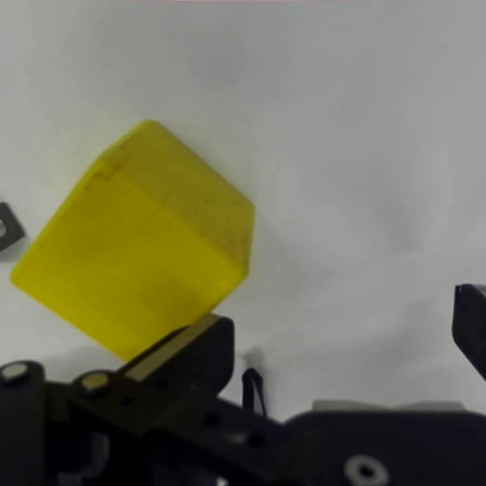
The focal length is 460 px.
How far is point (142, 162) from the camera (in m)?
0.128
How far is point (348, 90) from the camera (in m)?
0.149
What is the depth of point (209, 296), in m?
0.130
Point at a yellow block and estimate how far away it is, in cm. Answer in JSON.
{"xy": [133, 264], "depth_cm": 12.6}
